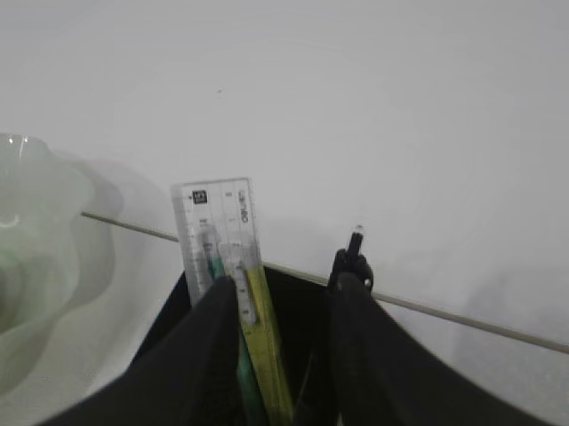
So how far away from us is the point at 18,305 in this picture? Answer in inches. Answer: 11 inches
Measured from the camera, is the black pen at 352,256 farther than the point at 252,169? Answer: No
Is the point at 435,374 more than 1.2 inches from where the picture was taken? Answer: Yes
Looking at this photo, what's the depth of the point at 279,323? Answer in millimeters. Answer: 191 millimeters
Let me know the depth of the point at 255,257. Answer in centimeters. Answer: 17 centimeters
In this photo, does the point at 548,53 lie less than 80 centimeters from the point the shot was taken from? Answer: Yes
